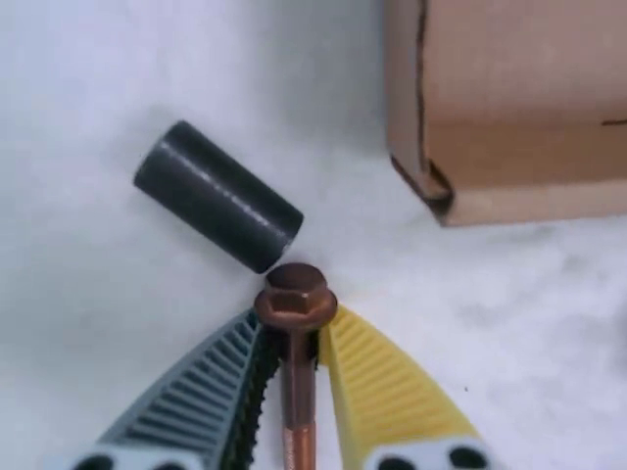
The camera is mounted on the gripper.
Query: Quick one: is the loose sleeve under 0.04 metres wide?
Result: Yes
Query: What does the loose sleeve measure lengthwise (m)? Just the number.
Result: 0.037
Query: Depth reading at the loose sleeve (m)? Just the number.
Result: 0.101
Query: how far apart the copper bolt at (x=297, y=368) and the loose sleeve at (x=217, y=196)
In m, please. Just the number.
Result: 0.050
